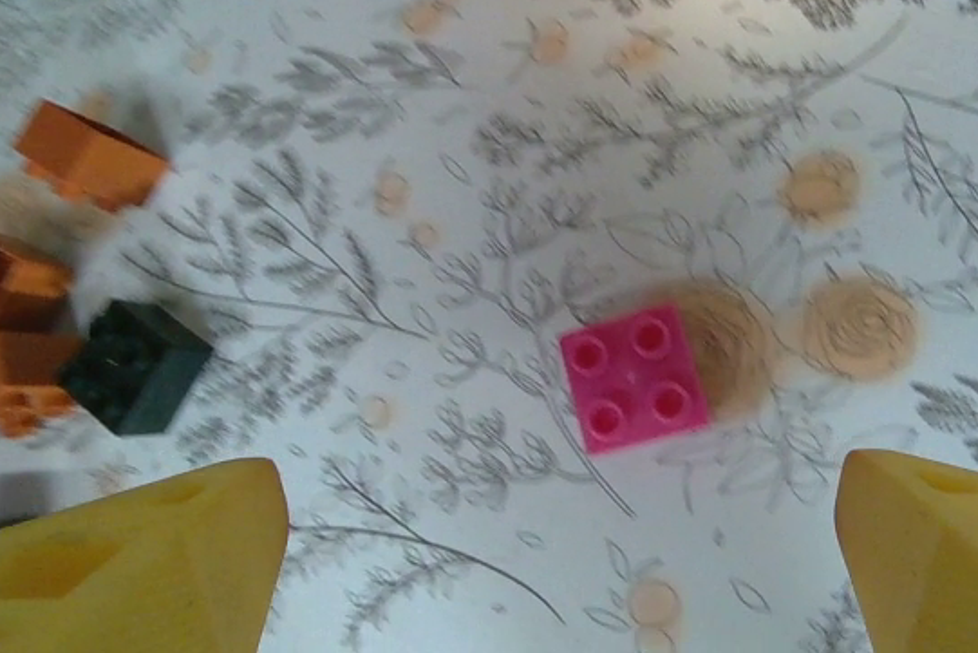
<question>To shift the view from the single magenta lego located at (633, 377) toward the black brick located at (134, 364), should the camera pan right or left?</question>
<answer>Left.</answer>
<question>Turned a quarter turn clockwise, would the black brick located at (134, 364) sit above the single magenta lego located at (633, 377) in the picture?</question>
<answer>Yes.</answer>
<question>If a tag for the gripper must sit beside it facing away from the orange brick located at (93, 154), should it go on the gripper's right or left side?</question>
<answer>Right.</answer>
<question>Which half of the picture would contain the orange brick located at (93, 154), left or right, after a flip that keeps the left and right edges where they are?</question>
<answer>Left.</answer>
